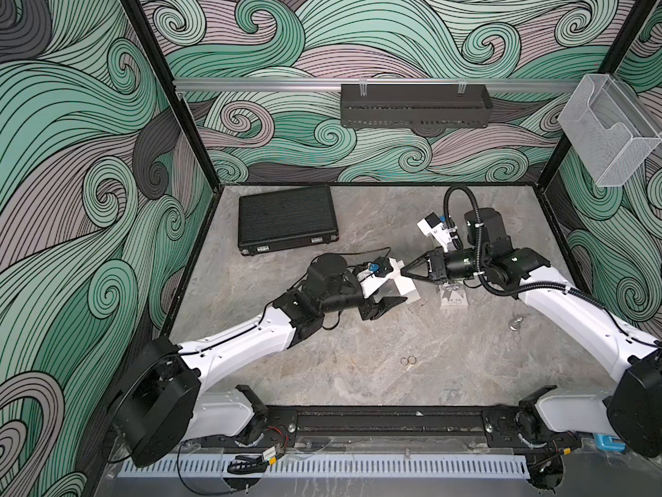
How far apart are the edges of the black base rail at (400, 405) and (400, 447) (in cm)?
7.9
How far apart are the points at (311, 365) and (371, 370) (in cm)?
14.7
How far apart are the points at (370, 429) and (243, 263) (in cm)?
56.5
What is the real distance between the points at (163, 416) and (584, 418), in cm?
60.2
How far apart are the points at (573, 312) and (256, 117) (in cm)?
96.8
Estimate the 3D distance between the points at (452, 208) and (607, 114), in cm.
50.2
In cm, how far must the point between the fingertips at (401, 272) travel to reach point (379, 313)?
9.9
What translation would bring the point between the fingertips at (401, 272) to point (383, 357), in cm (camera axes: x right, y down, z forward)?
-3.1, 23.0, 11.5
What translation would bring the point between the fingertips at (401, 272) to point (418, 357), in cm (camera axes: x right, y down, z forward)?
5.5, 23.0, 11.5
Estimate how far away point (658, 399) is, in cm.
40.0
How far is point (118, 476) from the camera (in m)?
0.700
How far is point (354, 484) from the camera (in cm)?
68.9
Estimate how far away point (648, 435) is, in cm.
41.4
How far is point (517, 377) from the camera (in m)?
0.819
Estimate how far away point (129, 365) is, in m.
0.824
